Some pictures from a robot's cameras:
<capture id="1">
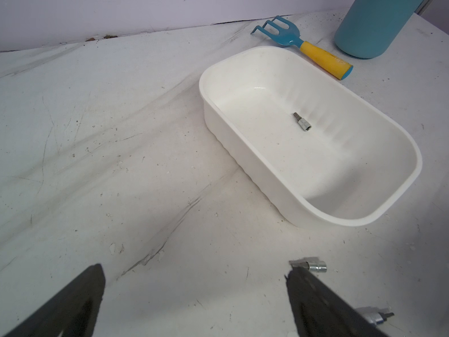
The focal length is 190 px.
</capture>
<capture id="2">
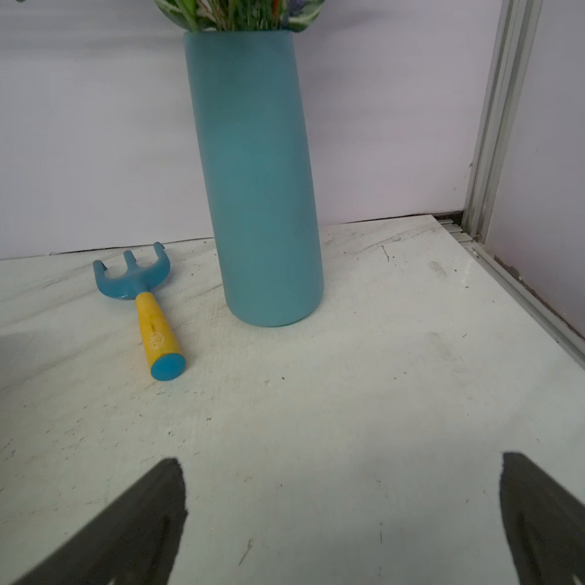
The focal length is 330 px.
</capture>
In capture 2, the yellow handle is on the left.
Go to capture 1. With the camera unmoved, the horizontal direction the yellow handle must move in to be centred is left.
